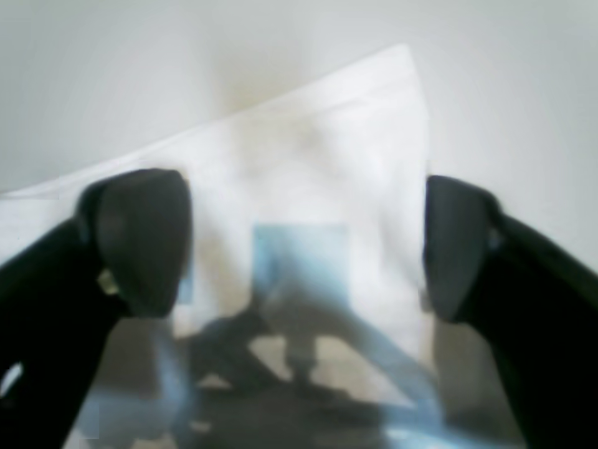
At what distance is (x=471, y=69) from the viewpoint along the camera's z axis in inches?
4.44

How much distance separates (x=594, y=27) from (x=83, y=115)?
0.18 m

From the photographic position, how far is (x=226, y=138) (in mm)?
121

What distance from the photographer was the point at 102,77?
0.413 ft

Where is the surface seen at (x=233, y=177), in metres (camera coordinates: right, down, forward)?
(-0.023, -0.017, 0.121)

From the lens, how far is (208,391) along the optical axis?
11.2 cm

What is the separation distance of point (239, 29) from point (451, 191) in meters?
0.09

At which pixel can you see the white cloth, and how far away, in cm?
(311,161), 11.8 cm

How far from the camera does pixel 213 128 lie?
0.399ft

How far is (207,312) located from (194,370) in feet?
0.08

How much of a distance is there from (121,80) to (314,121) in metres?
0.07

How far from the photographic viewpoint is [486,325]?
7.2 cm

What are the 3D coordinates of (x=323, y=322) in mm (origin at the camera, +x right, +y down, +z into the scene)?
(7, 29, 101)

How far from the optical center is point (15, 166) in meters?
0.13

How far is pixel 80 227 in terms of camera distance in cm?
6.6
